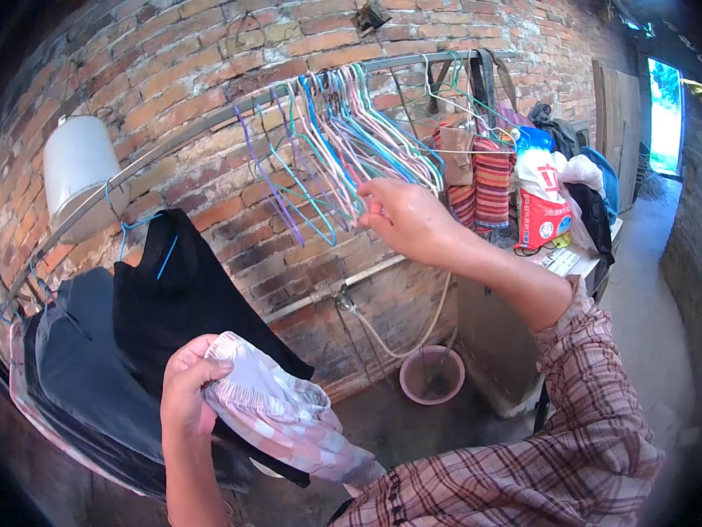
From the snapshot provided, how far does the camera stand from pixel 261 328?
31.63 inches

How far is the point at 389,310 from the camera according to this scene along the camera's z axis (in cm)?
123.3

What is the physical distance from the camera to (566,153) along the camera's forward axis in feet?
3.176

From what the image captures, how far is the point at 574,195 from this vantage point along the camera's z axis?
67.1 centimetres

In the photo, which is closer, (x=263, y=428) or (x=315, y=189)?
(x=263, y=428)

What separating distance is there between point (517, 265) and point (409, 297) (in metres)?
0.996

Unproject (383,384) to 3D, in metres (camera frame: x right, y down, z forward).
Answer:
(0.180, 0.695, 1.440)

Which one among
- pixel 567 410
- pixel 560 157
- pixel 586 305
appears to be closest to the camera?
pixel 567 410

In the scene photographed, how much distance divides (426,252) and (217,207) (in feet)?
2.227

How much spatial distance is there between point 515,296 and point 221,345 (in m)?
0.323

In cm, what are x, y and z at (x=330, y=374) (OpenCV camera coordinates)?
(-10.8, 56.1, 129.1)

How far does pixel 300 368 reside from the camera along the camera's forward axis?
3.279 feet

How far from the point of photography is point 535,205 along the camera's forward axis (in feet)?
2.371

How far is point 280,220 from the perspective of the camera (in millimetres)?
835

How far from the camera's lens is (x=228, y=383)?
8.85 inches

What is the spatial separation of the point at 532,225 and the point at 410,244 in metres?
0.721

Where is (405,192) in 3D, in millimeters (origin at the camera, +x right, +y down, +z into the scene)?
(57, -75, 276)

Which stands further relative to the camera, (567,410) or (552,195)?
(552,195)

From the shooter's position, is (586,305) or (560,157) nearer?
(586,305)

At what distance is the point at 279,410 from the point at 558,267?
0.862 m

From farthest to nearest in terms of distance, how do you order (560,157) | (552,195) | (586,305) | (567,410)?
(560,157), (552,195), (586,305), (567,410)

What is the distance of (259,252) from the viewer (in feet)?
2.787

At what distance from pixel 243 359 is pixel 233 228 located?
24.46 inches
